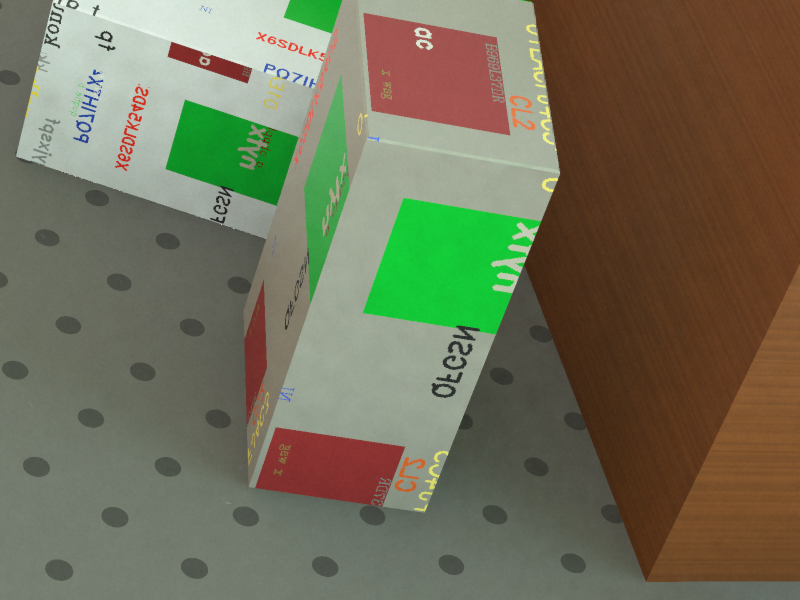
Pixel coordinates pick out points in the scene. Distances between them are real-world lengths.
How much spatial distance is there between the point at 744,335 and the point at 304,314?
151mm

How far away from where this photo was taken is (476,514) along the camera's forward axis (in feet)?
3.454

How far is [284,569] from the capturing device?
3.302ft

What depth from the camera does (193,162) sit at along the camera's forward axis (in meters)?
1.117

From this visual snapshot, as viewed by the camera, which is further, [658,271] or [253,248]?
[253,248]

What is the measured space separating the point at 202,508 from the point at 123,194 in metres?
0.168

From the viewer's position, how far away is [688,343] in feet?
3.361

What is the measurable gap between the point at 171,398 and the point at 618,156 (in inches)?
7.59

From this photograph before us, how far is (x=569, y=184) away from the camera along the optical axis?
44.39 inches

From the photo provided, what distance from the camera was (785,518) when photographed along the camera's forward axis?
1044 millimetres

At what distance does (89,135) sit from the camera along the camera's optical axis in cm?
111.8

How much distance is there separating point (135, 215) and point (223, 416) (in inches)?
4.35

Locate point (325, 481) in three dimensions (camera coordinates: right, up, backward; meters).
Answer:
(-0.027, -0.065, -1.031)

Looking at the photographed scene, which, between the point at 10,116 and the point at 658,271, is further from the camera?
the point at 10,116

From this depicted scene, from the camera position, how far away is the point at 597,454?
1.094 m

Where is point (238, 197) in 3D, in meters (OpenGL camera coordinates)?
(-0.063, 0.040, -1.124)

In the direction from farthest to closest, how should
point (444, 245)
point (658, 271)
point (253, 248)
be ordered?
point (253, 248) → point (658, 271) → point (444, 245)

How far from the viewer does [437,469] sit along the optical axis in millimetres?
1030

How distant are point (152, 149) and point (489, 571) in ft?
0.720

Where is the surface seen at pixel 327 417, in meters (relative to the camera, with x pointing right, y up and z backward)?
(-0.026, -0.041, -1.009)

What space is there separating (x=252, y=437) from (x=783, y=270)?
0.208m

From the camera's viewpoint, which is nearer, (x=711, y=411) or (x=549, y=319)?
(x=711, y=411)

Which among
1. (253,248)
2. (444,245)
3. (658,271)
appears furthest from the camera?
(253,248)
